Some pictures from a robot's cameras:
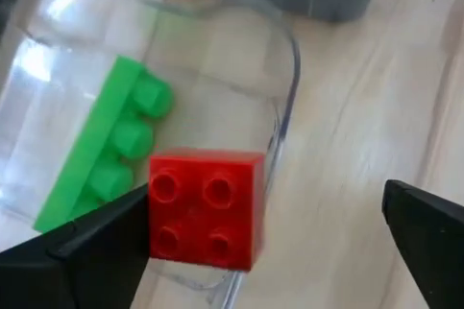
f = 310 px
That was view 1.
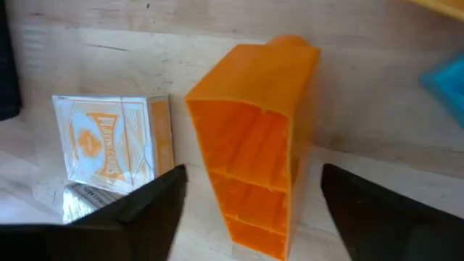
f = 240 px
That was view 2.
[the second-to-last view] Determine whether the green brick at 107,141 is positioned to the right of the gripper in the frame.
no

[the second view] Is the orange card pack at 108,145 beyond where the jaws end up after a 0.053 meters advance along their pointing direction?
no

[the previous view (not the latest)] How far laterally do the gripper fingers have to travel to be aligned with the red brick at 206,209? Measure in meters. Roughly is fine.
left 0.02 meters

